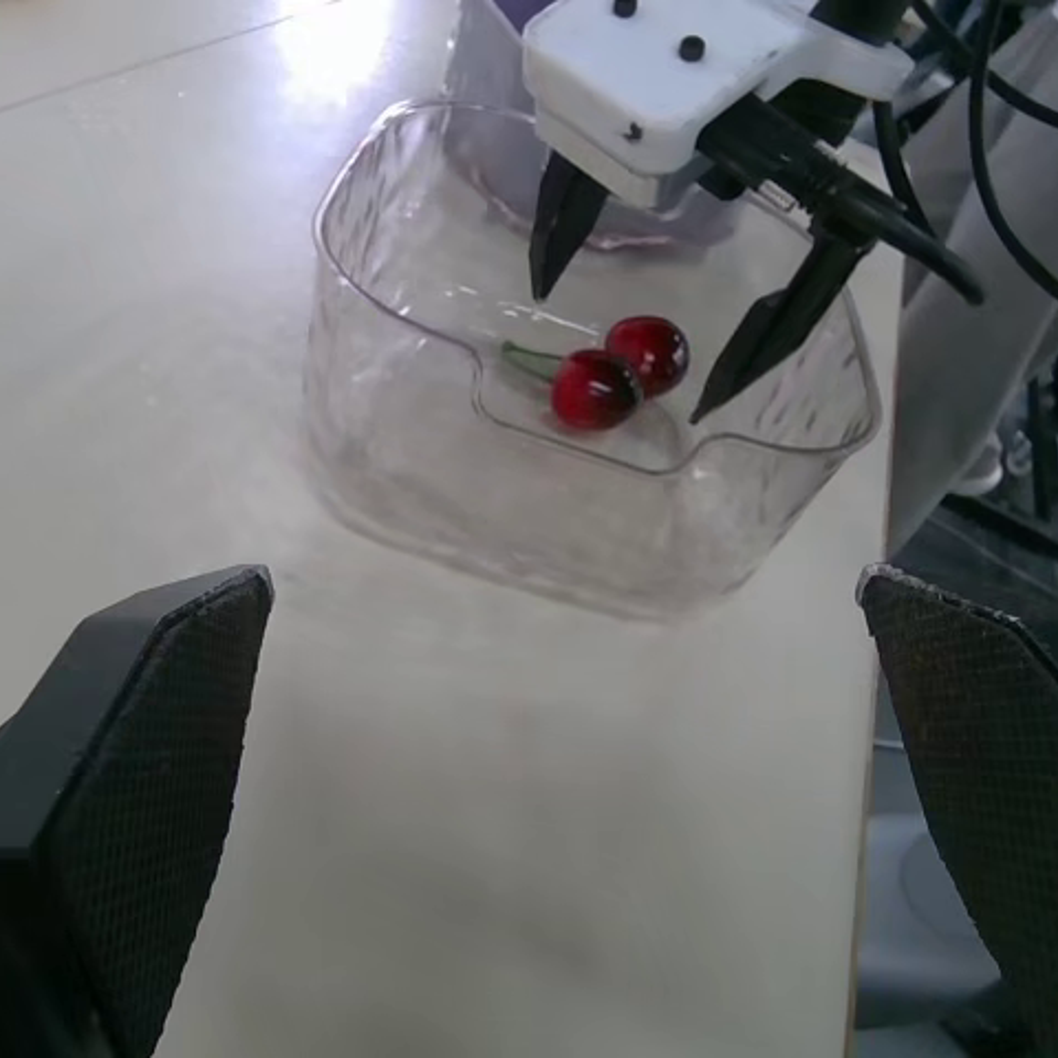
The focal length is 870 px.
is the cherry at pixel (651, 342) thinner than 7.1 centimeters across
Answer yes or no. yes
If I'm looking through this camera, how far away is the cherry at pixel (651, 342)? ~307 millimeters
